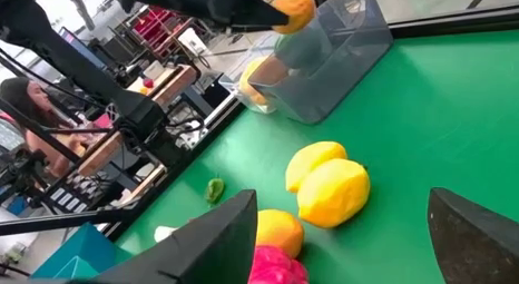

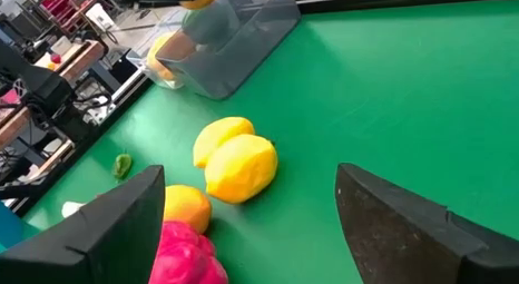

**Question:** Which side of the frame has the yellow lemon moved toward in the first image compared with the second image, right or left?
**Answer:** right

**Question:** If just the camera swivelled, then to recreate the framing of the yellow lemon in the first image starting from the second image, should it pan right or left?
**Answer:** left

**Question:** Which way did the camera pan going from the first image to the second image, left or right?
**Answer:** right

